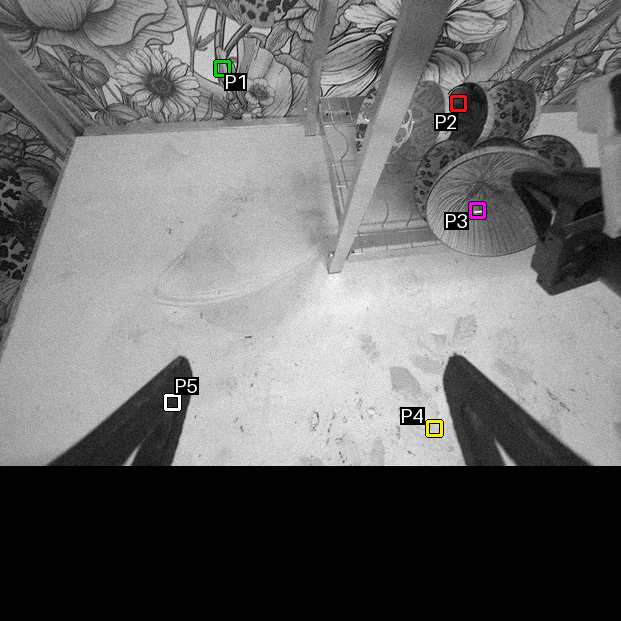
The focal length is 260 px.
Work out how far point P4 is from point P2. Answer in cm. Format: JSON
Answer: {"answer_cm": 47.3}
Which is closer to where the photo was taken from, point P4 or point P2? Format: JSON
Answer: {"answer": "point P4"}
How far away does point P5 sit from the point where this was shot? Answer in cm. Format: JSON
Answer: {"answer_cm": 8.4}
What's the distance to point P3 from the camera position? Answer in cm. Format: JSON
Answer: {"answer_cm": 27.8}
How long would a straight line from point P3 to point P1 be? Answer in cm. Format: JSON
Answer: {"answer_cm": 45.0}
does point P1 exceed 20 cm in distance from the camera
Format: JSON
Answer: {"answer": true}
